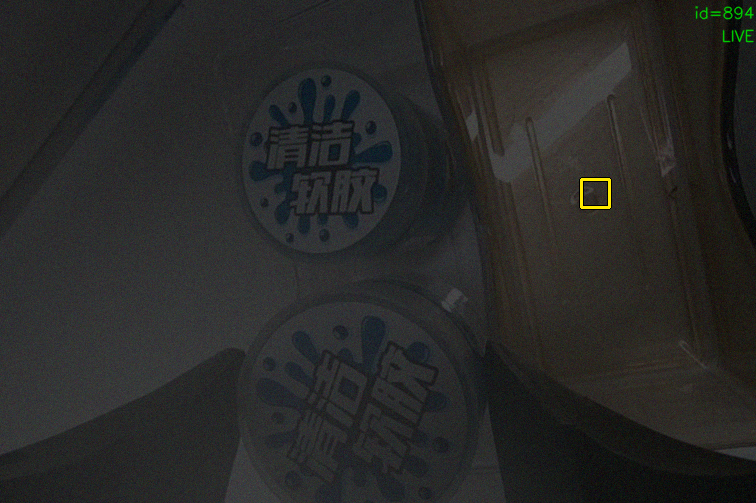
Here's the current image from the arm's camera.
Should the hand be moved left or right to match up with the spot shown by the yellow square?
With respect to the fingers, the spot shown by the yellow square is located on the right.
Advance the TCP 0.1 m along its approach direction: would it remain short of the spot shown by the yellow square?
no
